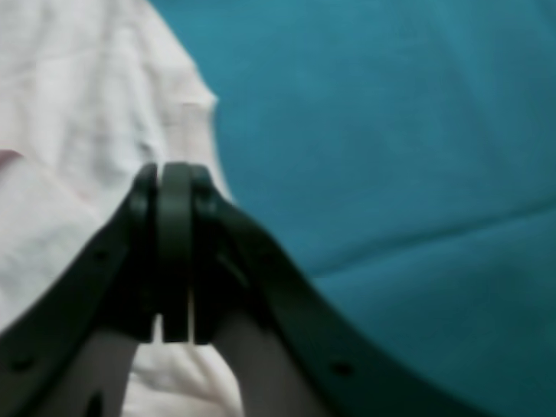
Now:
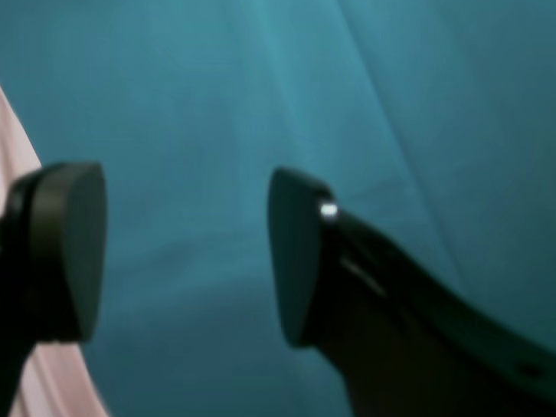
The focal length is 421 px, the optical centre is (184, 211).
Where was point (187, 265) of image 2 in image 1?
[380, 280]
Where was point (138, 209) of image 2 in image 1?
[314, 219]
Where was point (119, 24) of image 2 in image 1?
[269, 23]
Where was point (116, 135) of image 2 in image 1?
[278, 139]
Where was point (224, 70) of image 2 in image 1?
[393, 66]
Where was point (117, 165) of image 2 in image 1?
[283, 171]
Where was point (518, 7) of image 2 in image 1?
out of view
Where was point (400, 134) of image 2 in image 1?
out of view
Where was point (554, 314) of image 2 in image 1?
out of view
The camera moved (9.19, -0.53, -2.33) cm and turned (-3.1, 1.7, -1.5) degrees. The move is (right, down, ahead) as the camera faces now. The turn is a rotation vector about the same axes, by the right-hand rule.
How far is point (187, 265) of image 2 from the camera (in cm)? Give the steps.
Match in image 1: (380, 280)
Lens distortion: small
Without the rotation = (380, 280) rotated by (3.1, -1.7, 1.5) degrees = (362, 261)
Parallax in x = 362 − 187 = 175 px
Pixels from centre = 362 − 184 = 178 px
Depth = (focal length × move right − pixels from centre × move ahead) ÷ parallax = (421 × 9.19 − 178 × (-2.33)) ÷ 175 = (3868.99 − (-414.74)) ÷ 175 = 4283.73 ÷ 175 = 24.5 cm
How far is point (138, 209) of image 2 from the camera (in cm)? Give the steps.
Match in image 1: (314, 219)
Lens distortion: small
Without the rotation = (314, 219) rotated by (3.1, -1.7, 1.5) degrees = (301, 199)
Parallax in x = 301 − 138 = 163 px
Pixels from centre = 301 − 184 = 117 px
Depth = (focal length × move right − pixels from centre × move ahead) ÷ parallax = (421 × 9.19 − 117 × (-2.33)) ÷ 163 = (3868.99 − (-272.61)) ÷ 163 = 4141.6 ÷ 163 = 25.4 cm
